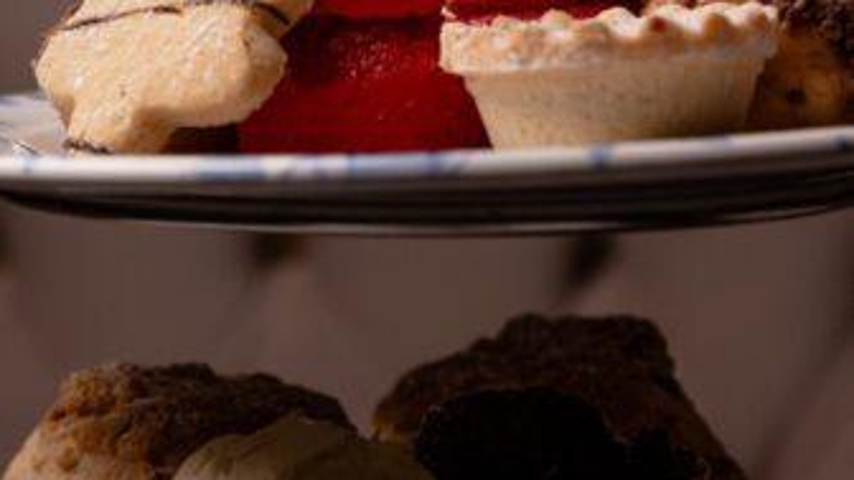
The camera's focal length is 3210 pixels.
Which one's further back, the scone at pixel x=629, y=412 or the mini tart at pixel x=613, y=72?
I'd go with the scone.
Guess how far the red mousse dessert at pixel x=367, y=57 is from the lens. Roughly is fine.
The depth is 22 inches.
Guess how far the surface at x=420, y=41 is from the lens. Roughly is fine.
I'd say 22 inches.
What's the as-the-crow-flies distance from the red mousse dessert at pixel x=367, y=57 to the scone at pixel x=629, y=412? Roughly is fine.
My estimate is 5 inches.
